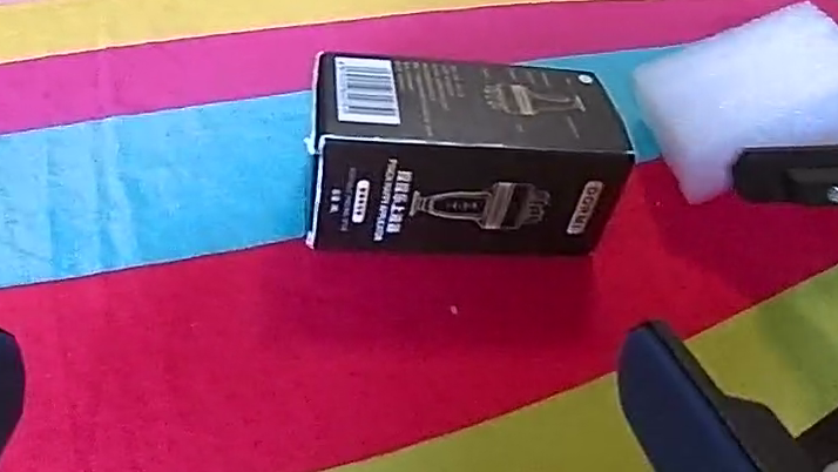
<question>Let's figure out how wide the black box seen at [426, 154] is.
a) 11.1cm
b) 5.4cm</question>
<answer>b</answer>
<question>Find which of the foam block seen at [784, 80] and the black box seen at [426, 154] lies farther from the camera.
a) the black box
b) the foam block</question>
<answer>b</answer>
